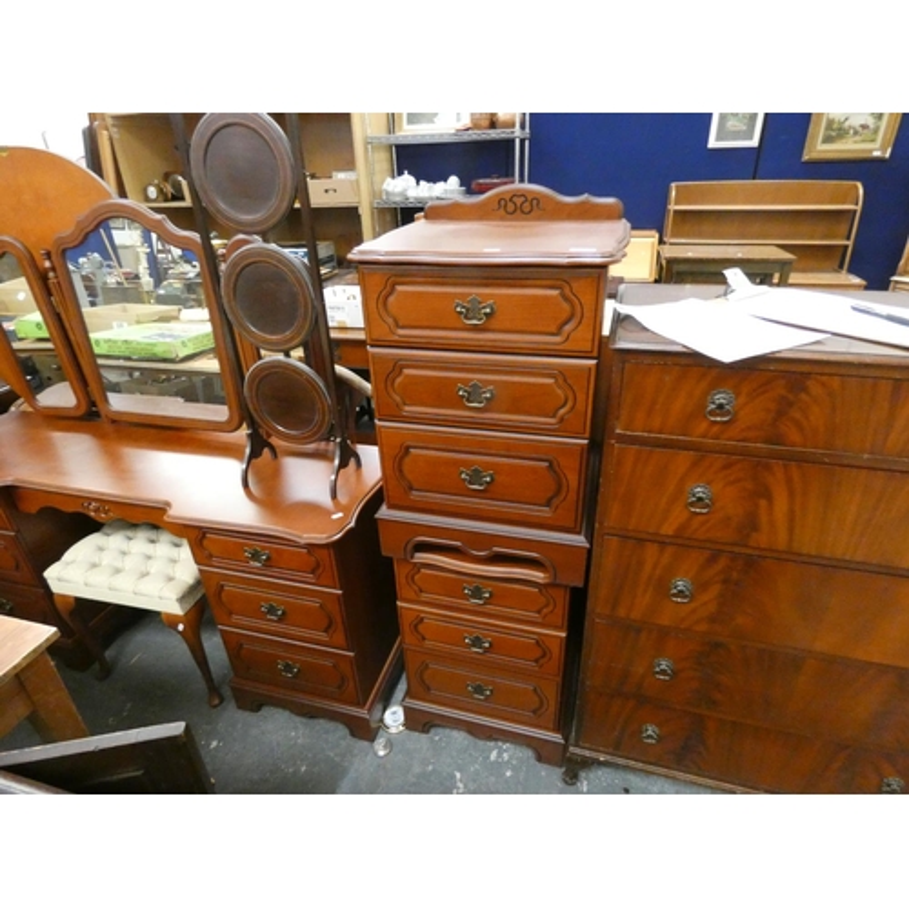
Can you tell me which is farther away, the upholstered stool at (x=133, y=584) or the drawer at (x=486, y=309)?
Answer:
The upholstered stool
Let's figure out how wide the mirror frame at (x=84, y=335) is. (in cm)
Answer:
40.8 cm
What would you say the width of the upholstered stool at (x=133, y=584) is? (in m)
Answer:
0.413 m
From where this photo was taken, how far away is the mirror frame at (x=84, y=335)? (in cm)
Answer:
176.4 cm
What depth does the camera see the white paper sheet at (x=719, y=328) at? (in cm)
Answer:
108.1 cm
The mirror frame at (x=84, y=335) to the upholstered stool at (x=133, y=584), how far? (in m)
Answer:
0.703 m
